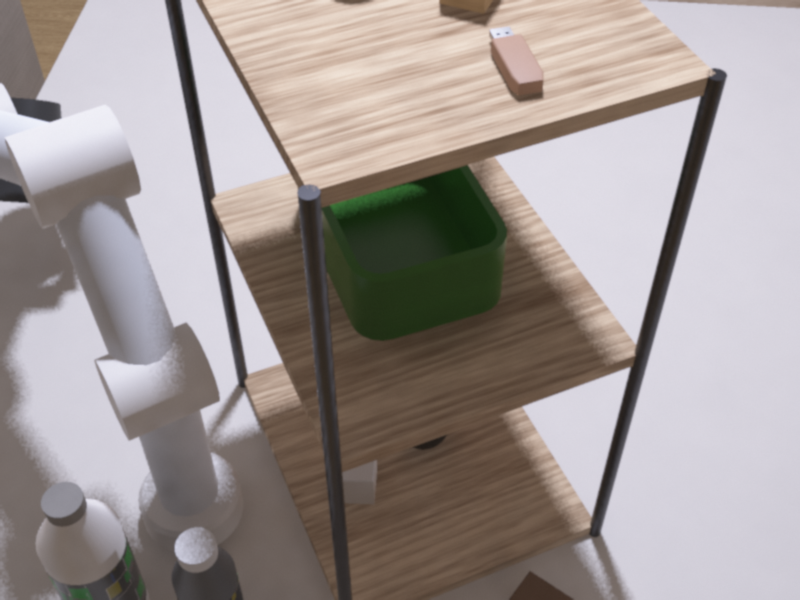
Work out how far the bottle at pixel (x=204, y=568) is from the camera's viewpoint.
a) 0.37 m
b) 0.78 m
b)

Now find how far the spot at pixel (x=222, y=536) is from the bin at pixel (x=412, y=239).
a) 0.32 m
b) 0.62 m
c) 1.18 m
a)

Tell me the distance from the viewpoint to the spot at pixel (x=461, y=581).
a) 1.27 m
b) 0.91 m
b)

